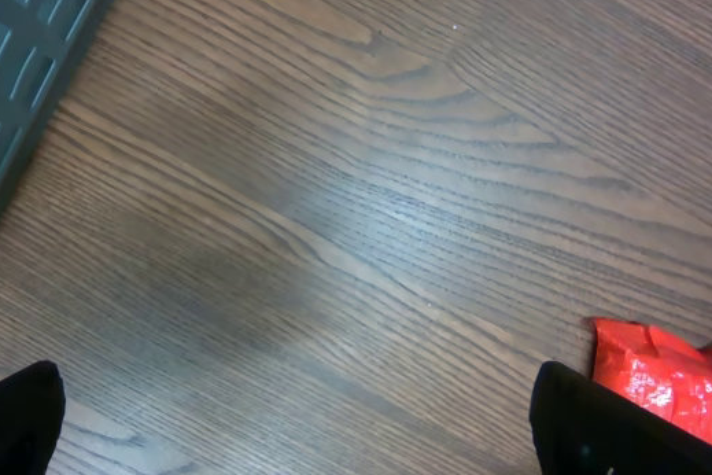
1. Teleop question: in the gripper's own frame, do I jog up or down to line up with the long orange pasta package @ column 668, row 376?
down
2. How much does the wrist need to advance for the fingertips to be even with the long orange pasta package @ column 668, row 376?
11.8 centimetres
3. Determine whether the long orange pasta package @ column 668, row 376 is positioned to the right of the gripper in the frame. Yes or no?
yes
